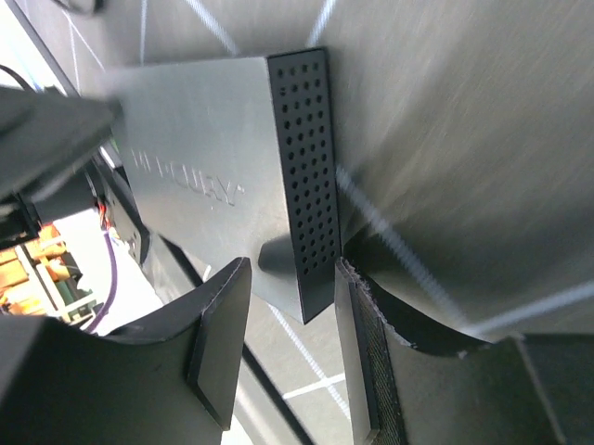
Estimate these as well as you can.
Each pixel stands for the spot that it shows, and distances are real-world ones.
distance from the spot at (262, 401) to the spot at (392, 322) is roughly 245 mm
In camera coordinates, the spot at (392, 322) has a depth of 80 mm.
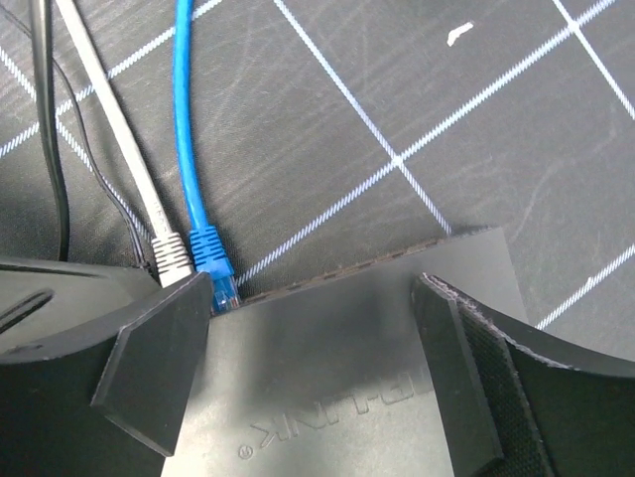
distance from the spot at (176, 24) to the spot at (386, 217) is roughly 122 mm
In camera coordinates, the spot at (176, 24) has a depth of 163 mm.
